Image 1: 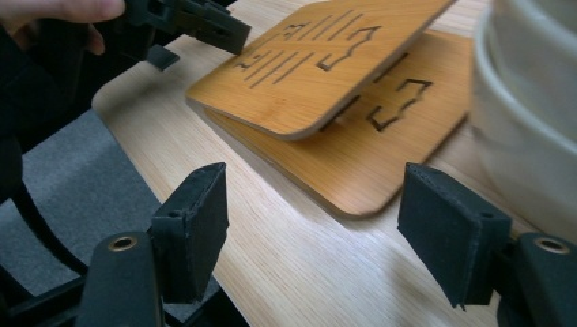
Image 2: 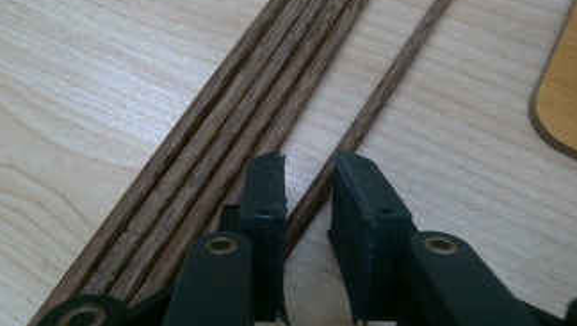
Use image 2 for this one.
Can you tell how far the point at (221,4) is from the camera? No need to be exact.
Approximately 14 cm
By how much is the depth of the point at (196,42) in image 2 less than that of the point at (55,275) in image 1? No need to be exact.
77 cm
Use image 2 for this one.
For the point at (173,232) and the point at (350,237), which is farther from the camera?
The point at (173,232)
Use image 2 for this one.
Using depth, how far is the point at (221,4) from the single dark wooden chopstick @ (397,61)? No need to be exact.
Approximately 6 cm
